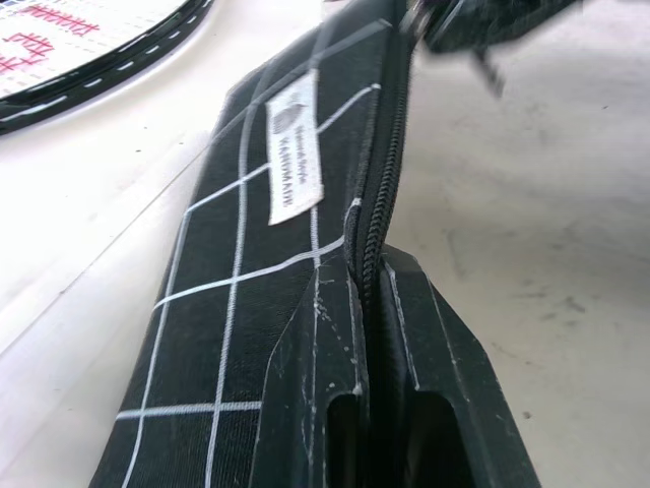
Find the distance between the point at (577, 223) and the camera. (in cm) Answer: Approximately 16.5 centimetres.
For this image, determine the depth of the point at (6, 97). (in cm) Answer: Roughly 26.4 centimetres.
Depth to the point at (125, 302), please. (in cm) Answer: Looks like 17.5 centimetres.
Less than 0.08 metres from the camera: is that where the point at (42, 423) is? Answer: nope
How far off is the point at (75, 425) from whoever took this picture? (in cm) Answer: The camera is 14.2 centimetres from the point at (75, 425).
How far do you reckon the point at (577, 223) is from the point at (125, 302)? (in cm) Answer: It comes to 19.6 centimetres.
